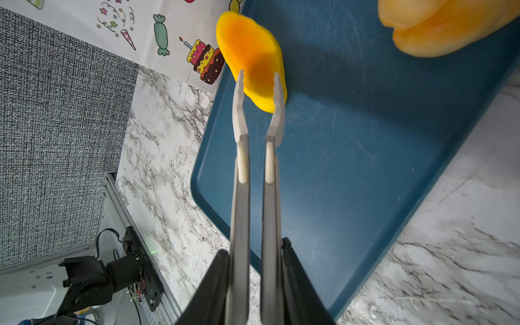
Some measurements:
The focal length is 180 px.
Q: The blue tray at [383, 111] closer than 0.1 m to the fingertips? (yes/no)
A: no
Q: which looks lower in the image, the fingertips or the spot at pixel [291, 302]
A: the spot at pixel [291, 302]
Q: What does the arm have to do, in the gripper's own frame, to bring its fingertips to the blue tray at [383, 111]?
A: right by 0.119 m, up by 0.049 m, forward by 0.107 m
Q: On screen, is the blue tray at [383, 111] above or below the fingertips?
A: above
